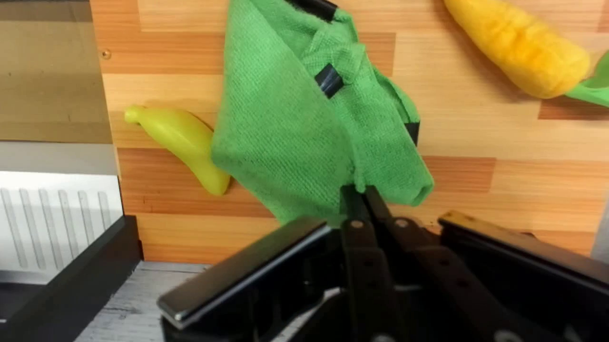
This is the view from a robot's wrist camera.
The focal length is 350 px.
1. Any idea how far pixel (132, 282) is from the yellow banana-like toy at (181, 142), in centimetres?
~13.1 centimetres.
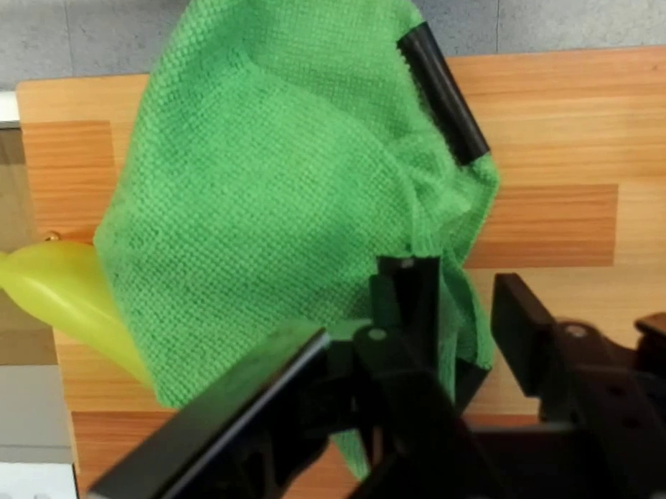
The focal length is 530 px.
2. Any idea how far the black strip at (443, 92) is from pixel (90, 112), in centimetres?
~13.4 centimetres.
